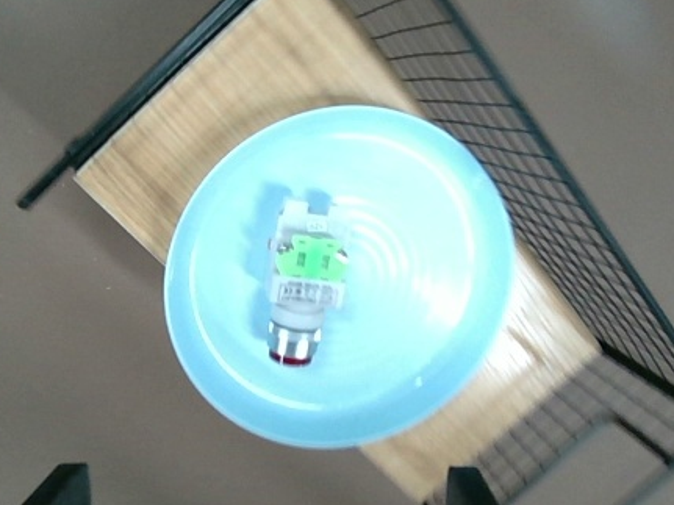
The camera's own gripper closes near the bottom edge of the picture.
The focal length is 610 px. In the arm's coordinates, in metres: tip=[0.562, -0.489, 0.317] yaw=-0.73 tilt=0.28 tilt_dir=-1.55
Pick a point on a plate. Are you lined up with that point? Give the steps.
Plate: at (415, 327)
Where the gripper would land: (227, 310)
Error right in the picture ≈ 0.101 m
Error up in the picture ≈ -0.020 m
Picture right, in the arm's axes = (cos(yaw), sin(yaw)) = (cos(-0.73), sin(-0.73)) = (0.745, -0.667)
Picture up, in the arm's axes = (-sin(yaw), cos(yaw)) = (0.667, 0.745)
Move = error right * picture right + error up * picture up = 0.101 * (0.745, -0.667) + (-0.020) * (0.667, 0.745) = (0.062, -0.082) m
New position = tip + move = (0.562, -0.489) + (0.062, -0.082) = (0.624, -0.571) m
Distance to move = sqrt(0.062^2 + (-0.082)^2) = 0.103 m
Lined up (within 0.02 m)? 0.103 >= 0.02, so no
